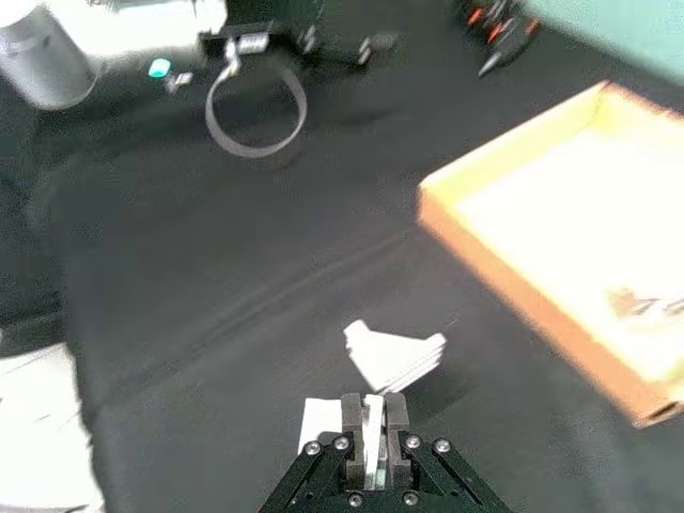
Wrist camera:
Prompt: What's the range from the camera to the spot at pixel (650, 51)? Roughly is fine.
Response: I'd estimate 47 centimetres.

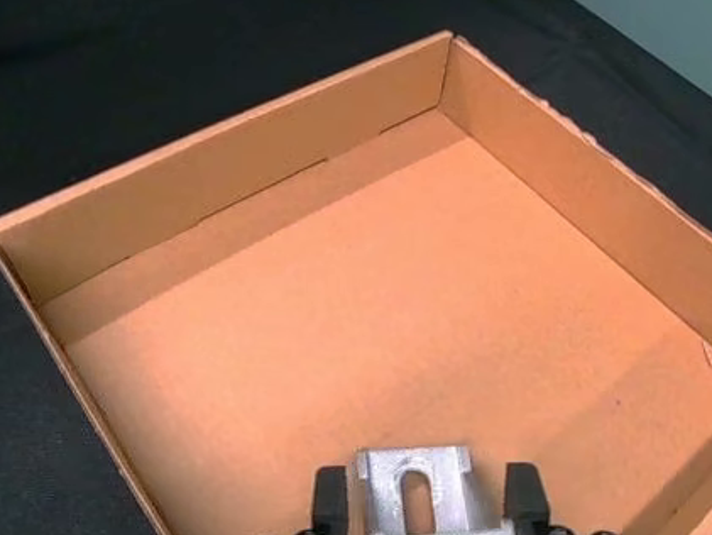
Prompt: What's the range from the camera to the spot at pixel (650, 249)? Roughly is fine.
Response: I'd estimate 26 centimetres.

